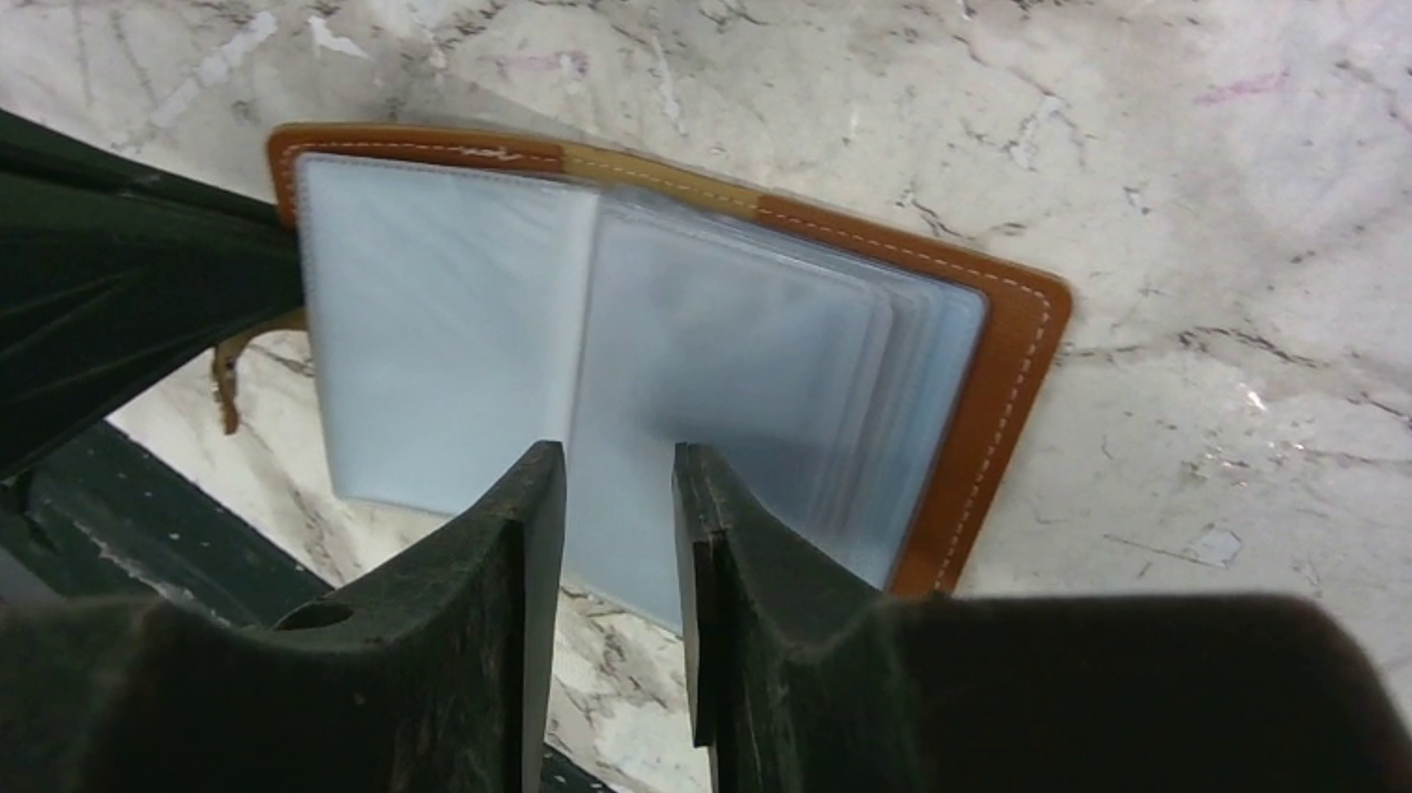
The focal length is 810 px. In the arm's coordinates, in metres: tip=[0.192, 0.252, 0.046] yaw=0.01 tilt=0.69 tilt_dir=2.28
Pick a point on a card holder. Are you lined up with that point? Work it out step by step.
Card holder: at (907, 300)
Spot straight below the gripper: (667, 418)
Error right in the picture ≈ 0.043 m
Error up in the picture ≈ 0.030 m
Picture right, in the arm's axes = (cos(yaw), sin(yaw)) = (cos(0.01), sin(0.01)) = (1.000, 0.010)
Picture up, in the arm's axes = (-sin(yaw), cos(yaw)) = (-0.010, 1.000)
Move = error right · picture right + error up · picture up = 0.043 · (1.000, 0.010) + 0.030 · (-0.010, 1.000) = (0.043, 0.030) m
New position = tip + move = (0.192, 0.252) + (0.043, 0.030) = (0.235, 0.282) m
Distance to move = √(0.043² + 0.030²) = 0.052 m
Lined up (within 0.02 m)? 0.052 ≥ 0.02, so no
